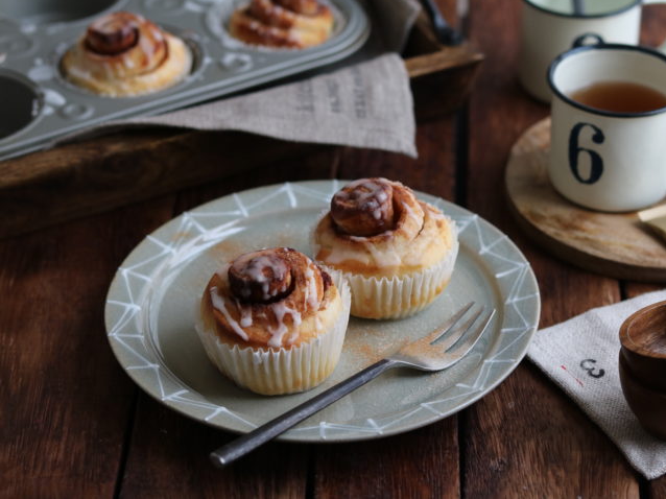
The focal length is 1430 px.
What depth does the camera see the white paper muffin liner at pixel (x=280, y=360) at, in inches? 27.0 in
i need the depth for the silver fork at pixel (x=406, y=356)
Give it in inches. 28.3 in
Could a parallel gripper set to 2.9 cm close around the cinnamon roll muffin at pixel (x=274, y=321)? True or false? False
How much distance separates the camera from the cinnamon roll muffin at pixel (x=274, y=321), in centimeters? 68.8 cm
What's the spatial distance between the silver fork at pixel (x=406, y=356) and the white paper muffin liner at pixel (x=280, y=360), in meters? 0.069 m
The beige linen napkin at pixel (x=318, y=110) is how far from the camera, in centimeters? 87.0 cm
